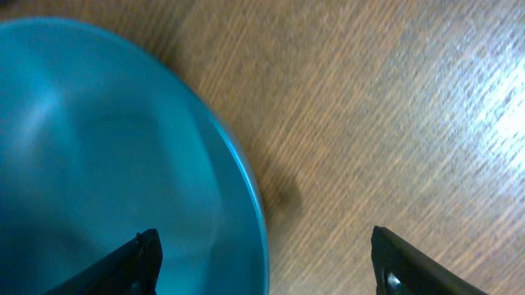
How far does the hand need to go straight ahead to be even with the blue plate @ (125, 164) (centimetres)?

8 centimeters

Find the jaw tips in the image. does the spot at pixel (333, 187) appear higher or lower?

Higher

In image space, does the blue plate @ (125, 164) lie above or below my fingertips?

Above

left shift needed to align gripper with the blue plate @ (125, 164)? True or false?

True

